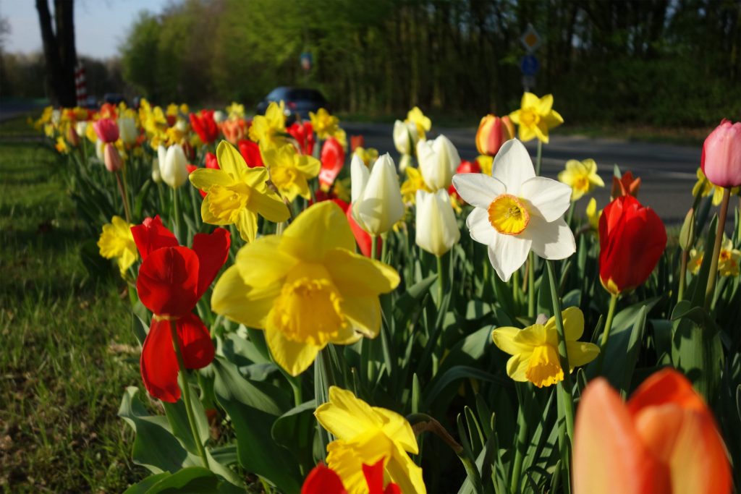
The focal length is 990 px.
the red tulip located at (174, 301) overall length: 11.4 centimeters
the white daffodil located at (517, 210) - width: 7.0 centimeters
straight-line distance the red tulip located at (174, 301) to the white daffodil located at (517, 210): 21.7 centimeters
